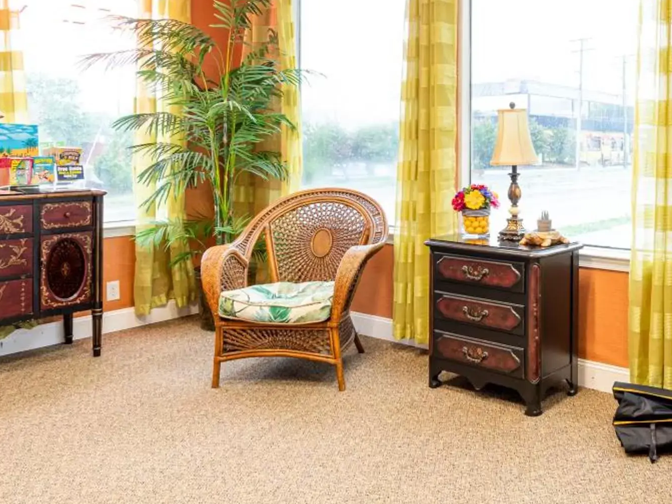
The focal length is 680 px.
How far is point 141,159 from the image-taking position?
16.1 ft

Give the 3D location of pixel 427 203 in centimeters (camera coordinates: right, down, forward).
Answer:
(55, -29, 397)

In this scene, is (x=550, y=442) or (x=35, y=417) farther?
(x=35, y=417)

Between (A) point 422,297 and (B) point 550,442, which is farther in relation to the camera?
(A) point 422,297

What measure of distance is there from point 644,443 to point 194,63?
12.2 ft

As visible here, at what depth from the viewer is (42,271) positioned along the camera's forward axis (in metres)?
4.19

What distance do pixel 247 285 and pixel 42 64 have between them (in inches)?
75.8

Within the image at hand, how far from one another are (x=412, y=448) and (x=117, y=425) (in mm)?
1322

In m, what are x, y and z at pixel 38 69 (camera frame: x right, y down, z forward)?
(-1.80, -1.17, 4.63)

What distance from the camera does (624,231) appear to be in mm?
3378

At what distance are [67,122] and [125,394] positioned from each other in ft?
6.42

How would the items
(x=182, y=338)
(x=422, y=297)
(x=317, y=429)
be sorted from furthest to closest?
(x=182, y=338) > (x=422, y=297) > (x=317, y=429)

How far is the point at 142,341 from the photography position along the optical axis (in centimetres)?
474

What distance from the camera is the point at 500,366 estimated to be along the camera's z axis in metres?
3.22

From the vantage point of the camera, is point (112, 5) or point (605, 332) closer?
point (605, 332)

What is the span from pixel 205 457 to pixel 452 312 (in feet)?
4.10

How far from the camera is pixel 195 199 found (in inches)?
206

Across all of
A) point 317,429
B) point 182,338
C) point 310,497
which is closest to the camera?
point 310,497

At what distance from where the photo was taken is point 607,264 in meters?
3.32

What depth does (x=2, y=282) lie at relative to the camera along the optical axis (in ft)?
13.3

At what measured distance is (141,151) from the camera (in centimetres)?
488

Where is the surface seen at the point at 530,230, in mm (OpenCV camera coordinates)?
(1094, -115, 3701)

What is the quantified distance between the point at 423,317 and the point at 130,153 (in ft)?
7.72
